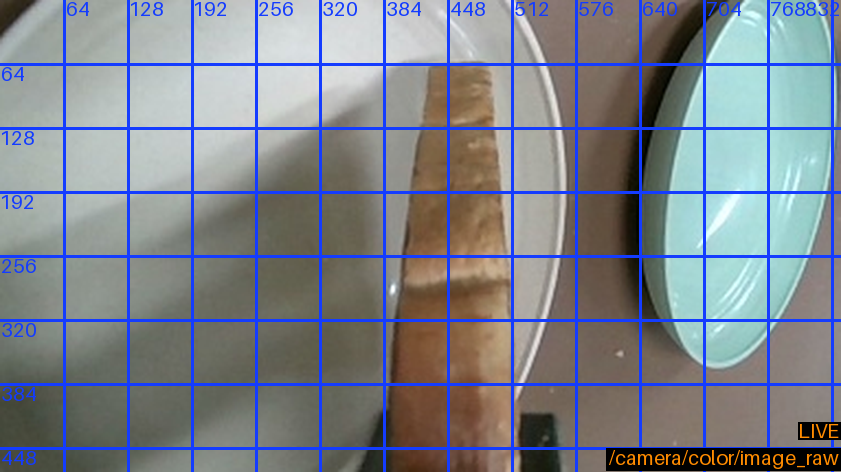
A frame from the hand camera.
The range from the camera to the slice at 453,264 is 5.5 inches.
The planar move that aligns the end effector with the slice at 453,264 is 0.0 inches left and 1.7 inches up.
